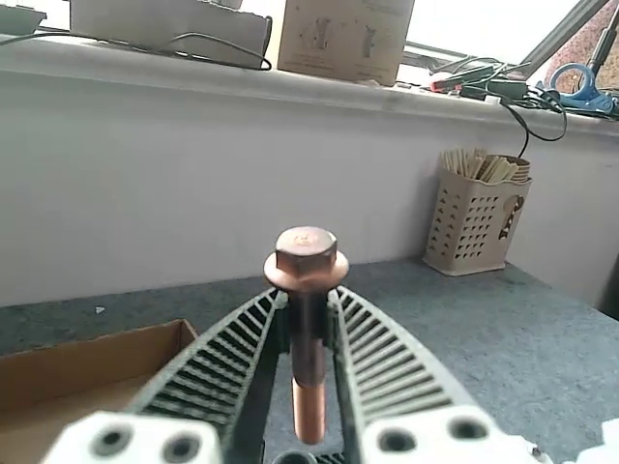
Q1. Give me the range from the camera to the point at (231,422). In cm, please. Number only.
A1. 8.3

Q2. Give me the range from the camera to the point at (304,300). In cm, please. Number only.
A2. 11.8

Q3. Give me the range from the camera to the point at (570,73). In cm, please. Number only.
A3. 88.6

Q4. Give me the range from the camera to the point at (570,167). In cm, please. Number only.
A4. 81.0

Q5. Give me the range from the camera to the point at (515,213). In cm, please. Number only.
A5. 70.8

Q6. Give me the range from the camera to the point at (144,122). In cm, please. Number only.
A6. 43.8

